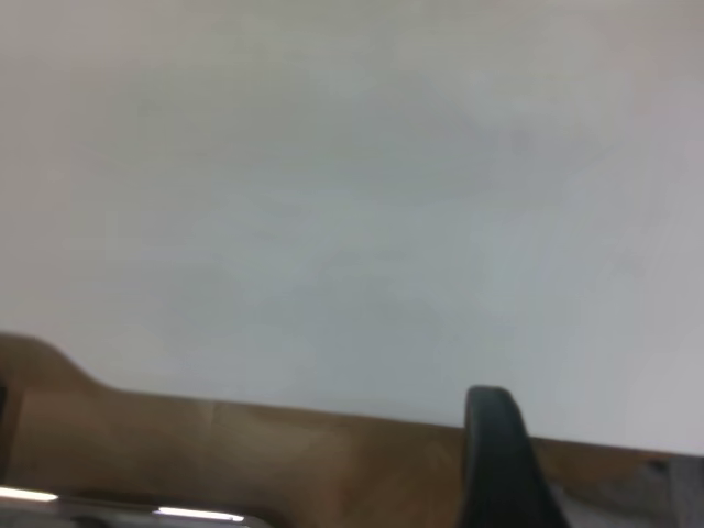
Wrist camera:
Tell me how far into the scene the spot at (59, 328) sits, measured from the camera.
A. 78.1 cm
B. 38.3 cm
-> B.
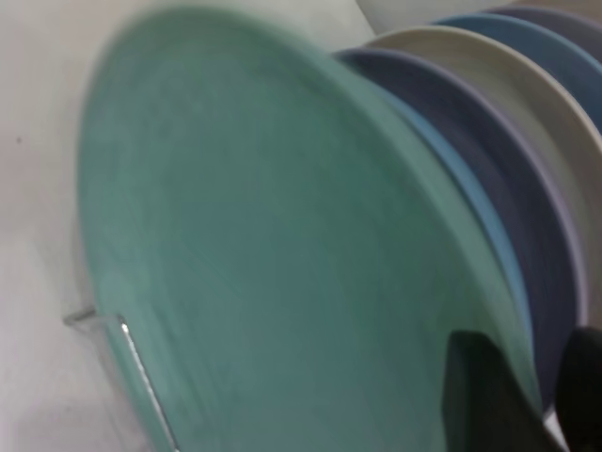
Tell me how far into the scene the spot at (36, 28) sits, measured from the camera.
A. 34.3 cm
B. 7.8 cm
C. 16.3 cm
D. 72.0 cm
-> A.
